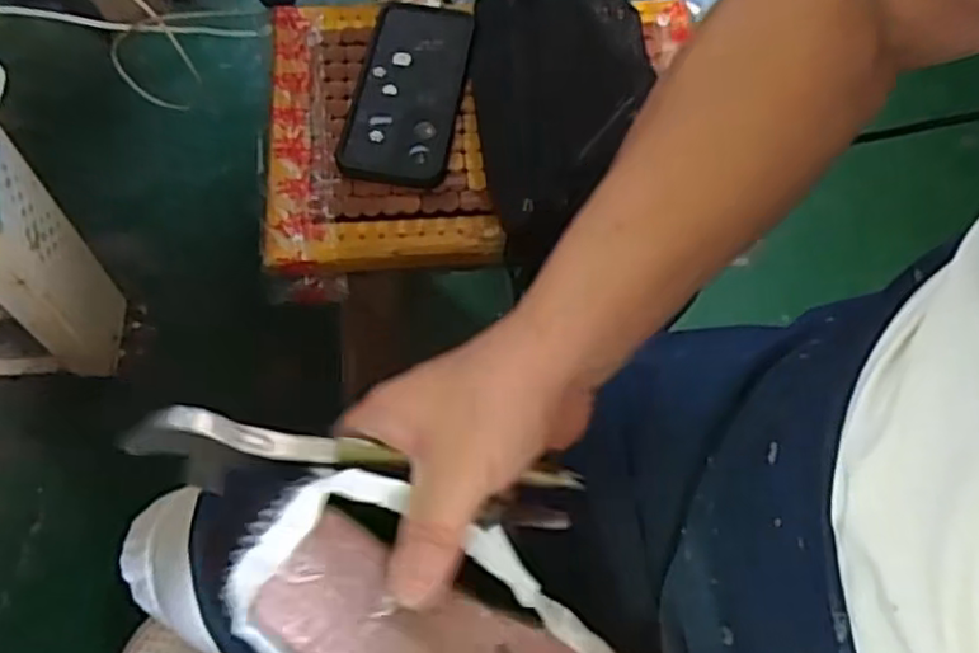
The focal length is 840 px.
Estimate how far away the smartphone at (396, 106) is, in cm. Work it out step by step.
Edges: (426, 4), (386, 184)
Real span parallel to the image plane ≈ 14.3 cm
Apparent span = √((426 - 386)² + (184 - 4)²) = 184 px
Distance = focal length × real span / apparent span = 840 × 14.3 / 184 = 65.3 cm
